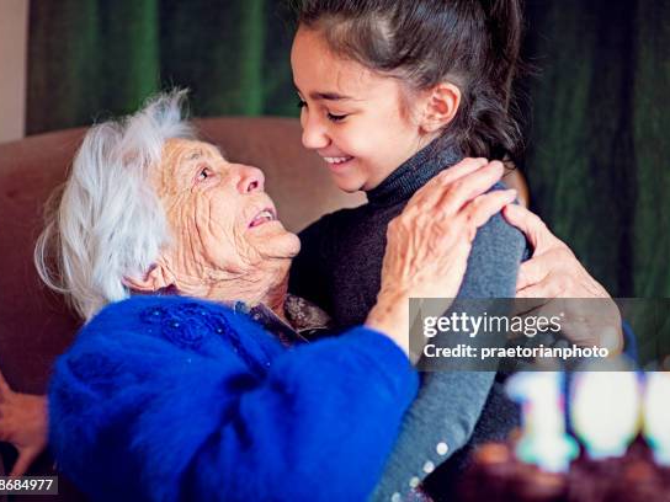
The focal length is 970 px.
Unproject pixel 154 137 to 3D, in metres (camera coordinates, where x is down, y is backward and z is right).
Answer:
(-0.17, -1.46, -0.27)

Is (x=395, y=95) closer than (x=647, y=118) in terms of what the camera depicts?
Yes

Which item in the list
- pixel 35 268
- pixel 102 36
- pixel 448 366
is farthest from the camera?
pixel 102 36

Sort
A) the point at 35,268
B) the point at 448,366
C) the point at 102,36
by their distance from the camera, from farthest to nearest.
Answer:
the point at 102,36 > the point at 35,268 > the point at 448,366

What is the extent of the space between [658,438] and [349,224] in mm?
568

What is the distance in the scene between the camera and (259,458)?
103cm

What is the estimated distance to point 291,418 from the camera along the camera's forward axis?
3.46 feet

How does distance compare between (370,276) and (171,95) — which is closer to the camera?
(370,276)

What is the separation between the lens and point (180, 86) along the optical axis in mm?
2047

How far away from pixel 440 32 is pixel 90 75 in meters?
1.02

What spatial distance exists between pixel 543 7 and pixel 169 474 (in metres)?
1.24

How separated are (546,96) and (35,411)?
43.6 inches

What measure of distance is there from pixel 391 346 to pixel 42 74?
4.14ft

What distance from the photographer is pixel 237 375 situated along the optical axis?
1170 millimetres

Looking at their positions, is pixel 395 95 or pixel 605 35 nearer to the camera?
pixel 395 95

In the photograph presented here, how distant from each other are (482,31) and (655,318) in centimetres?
49

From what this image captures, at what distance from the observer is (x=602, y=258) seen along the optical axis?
1.91 m

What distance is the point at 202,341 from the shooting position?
3.96ft

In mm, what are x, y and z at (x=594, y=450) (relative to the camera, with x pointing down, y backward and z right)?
(221, -1075, 287)

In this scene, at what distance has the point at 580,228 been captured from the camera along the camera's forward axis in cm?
191

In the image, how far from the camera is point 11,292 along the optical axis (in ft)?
5.22

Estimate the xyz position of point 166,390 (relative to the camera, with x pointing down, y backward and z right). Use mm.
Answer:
(158, -1102, -190)

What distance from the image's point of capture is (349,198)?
1.80 meters
